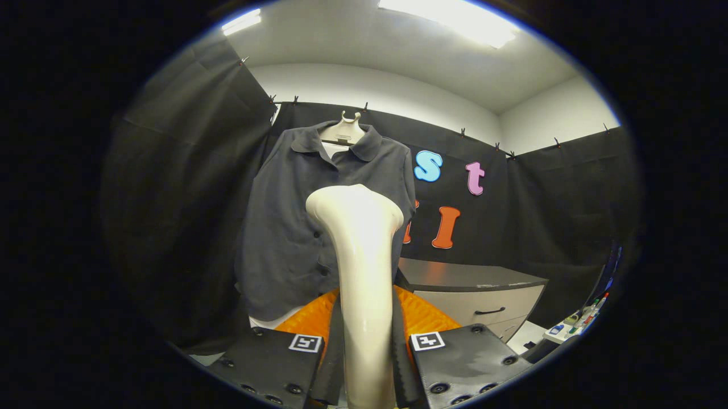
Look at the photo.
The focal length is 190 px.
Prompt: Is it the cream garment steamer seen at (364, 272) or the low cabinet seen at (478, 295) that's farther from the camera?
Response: low cabinet

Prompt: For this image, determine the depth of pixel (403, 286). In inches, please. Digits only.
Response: 15.5

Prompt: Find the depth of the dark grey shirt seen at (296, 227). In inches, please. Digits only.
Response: 17.3

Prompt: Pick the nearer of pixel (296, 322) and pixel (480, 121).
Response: pixel (296, 322)

